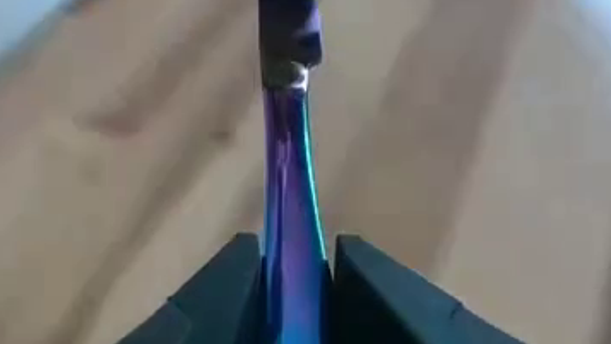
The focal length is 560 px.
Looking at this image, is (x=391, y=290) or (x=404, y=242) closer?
(x=391, y=290)

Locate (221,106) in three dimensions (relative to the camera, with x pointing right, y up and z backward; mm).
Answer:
(-38, 29, -248)

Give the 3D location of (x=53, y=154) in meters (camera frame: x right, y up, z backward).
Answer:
(-0.113, 0.008, -0.236)

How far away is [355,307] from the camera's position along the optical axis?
0.090m

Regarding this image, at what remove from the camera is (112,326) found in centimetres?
17.4

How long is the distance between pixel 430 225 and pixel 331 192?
0.121ft

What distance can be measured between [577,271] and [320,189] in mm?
85

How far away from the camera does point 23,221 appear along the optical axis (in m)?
0.209

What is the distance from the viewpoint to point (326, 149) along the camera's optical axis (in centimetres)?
22.2

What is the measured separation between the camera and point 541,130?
21.8 centimetres

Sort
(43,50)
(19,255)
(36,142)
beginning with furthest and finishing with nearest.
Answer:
1. (43,50)
2. (36,142)
3. (19,255)

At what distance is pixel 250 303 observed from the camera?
0.266ft

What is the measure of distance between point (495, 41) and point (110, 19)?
21.1cm

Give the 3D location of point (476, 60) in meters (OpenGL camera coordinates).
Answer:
(0.074, 0.049, -0.253)

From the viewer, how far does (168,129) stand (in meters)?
0.241

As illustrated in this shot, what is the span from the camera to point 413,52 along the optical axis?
26.2 centimetres

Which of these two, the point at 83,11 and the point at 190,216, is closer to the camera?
the point at 190,216

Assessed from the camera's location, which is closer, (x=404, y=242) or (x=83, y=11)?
(x=404, y=242)

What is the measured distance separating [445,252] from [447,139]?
0.053 m

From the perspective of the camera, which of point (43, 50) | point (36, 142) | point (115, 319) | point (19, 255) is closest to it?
point (115, 319)

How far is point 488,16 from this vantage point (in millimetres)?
277

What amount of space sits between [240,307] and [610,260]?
0.466 feet

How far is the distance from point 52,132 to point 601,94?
0.234 meters
